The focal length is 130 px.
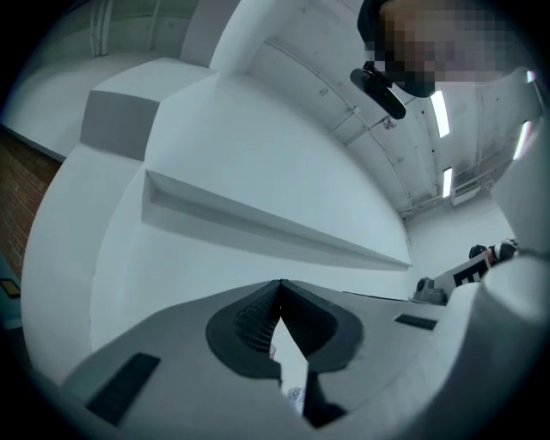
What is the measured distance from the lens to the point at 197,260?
1.486 ft

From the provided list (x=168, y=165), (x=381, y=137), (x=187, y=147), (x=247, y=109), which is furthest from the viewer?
(x=381, y=137)

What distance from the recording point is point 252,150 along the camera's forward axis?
0.592 metres

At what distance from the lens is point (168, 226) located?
432 millimetres

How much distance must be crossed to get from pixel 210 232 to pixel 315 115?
179.9 cm

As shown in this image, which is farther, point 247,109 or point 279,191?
point 247,109

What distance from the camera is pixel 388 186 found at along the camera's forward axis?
7.272ft

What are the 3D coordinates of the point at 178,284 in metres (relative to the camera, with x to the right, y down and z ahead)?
(-0.365, 0.248, 0.385)

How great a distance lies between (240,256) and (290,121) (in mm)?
1109

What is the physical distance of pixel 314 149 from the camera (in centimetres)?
97.2

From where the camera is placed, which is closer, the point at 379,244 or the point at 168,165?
the point at 168,165

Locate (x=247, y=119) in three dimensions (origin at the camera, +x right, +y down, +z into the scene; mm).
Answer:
(-175, -593, 664)

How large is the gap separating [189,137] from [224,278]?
0.605 metres

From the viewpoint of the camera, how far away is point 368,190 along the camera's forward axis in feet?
4.794

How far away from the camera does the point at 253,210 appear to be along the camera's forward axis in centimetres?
51.4

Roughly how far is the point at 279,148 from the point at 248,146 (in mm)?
215

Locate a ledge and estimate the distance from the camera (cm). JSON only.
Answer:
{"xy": [258, 214], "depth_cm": 54.6}

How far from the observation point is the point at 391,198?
2.496 meters
